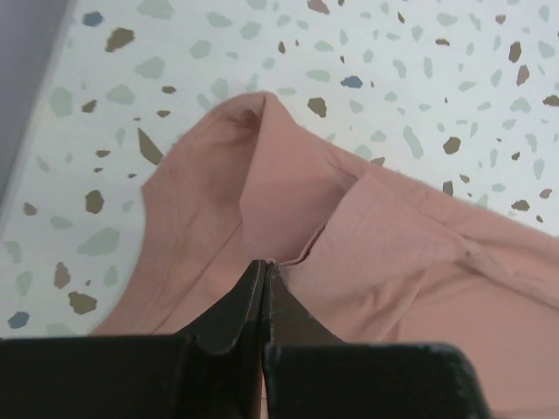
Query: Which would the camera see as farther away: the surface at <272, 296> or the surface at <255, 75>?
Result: surface at <255, 75>
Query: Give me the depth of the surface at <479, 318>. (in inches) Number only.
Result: 12.4
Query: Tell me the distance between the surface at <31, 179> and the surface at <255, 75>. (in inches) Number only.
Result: 7.8
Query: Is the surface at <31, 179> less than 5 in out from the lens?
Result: No.
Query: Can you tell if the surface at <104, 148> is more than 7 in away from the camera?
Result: Yes.
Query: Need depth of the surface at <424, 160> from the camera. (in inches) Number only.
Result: 12.2
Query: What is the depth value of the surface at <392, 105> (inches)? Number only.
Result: 12.0
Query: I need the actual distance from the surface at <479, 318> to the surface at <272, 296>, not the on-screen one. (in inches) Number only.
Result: 11.5
